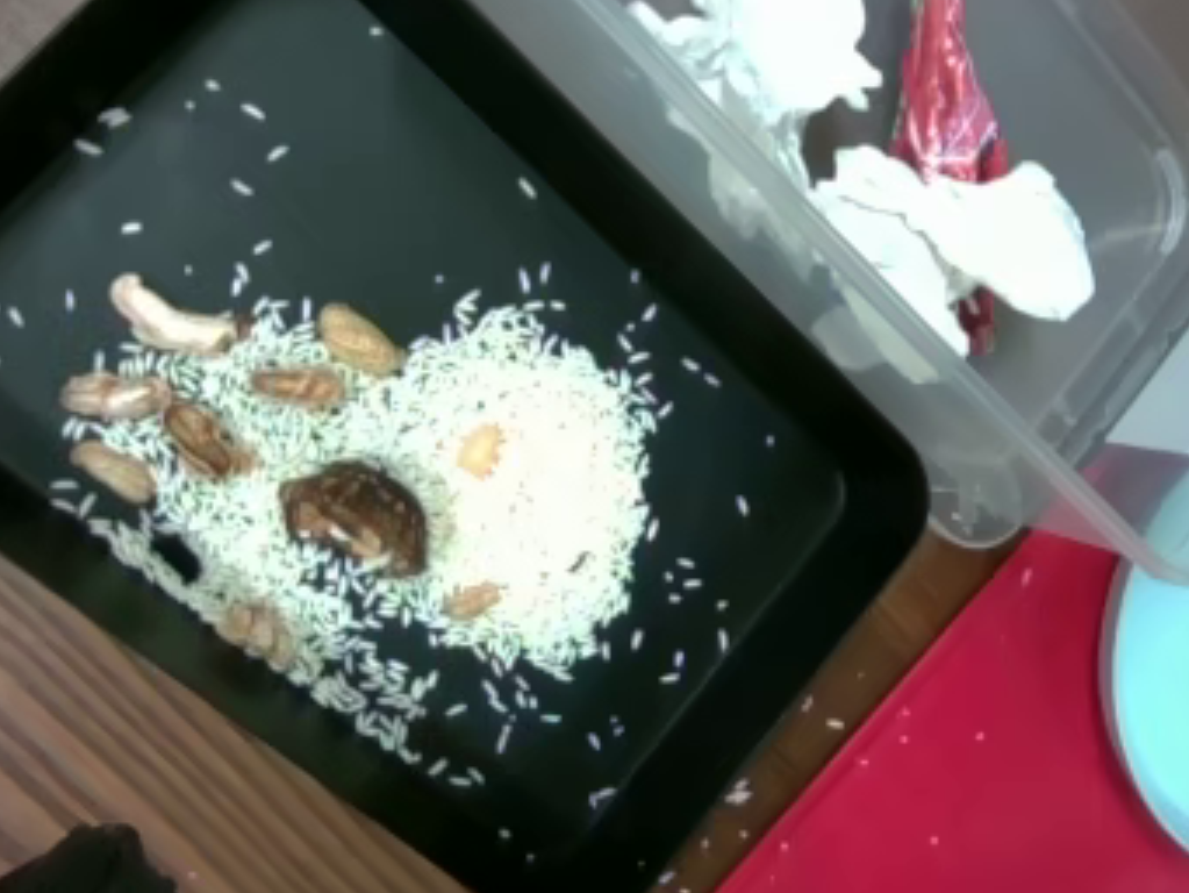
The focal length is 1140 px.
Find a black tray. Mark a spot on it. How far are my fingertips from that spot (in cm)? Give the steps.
Where the fingertips would meet: pixel (705, 885), depth: about 9.5 cm
Black tray: pixel (448, 179), depth: about 33.9 cm
Forward = object depth - fingertip depth = 33.9 - 9.5 = 24.4 cm
Right of the fingertips: about -8.0 cm
Down from the fingertips: about -12.5 cm
Distance = sqrt(forward^2 + right^2 + down^2) = sqrt(24.4^2 + (-8.0)^2 + (-12.5)^2) = 28.6 cm
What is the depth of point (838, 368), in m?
0.35
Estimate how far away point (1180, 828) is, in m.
0.43
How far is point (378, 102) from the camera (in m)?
0.33
